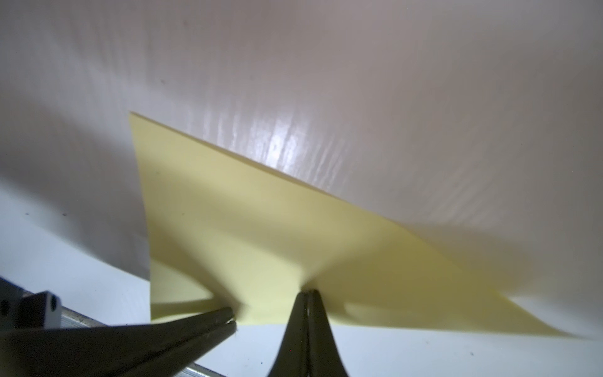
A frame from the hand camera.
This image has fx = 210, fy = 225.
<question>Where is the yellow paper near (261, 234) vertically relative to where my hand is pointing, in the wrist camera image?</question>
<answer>Up 3.6 centimetres</answer>
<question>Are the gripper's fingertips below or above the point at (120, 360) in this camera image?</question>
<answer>Above</answer>
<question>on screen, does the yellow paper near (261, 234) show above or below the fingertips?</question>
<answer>Above</answer>
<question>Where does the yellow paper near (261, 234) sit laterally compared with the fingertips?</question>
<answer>Left 1.7 centimetres</answer>
